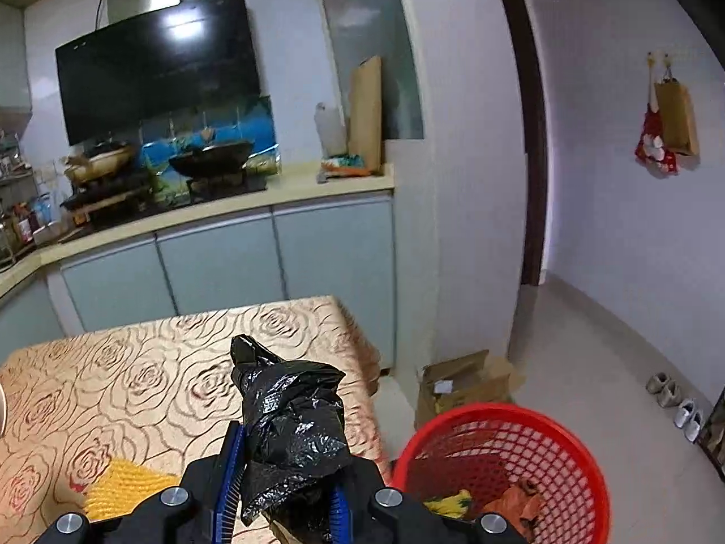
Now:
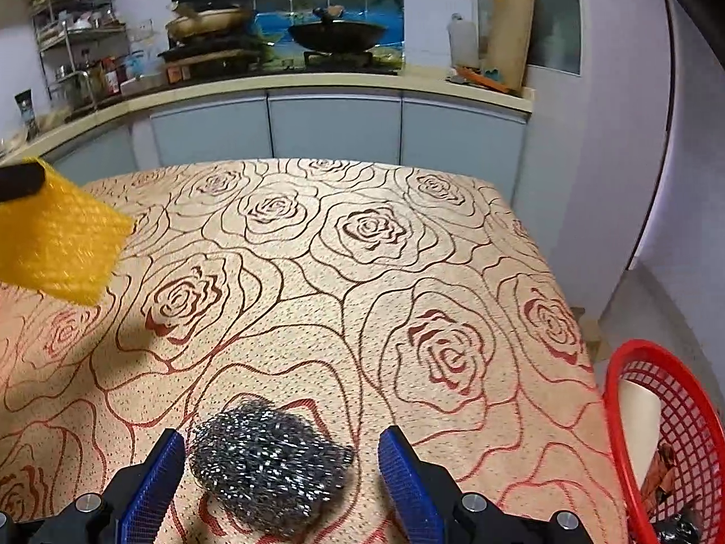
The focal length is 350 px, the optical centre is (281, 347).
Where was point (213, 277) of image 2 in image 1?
[106, 446]
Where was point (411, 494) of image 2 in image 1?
on the gripper
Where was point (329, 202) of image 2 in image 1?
[185, 364]
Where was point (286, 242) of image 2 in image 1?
[152, 410]
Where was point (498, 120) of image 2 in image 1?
[364, 206]
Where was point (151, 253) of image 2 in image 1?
[67, 428]
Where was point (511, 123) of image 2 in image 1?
[377, 204]
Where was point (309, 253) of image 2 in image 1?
[166, 418]
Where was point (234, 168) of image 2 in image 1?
[122, 336]
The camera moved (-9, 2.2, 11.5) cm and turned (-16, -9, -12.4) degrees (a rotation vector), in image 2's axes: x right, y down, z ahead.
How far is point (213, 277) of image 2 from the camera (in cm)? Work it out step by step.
In image 1: (106, 446)
Lens distortion: too large to triangulate
Depth by eye ≈ 24.8 cm
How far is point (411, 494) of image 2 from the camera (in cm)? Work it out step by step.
In image 1: it moves with the camera, so can't triangulate
Depth by eye ≈ 8.7 cm
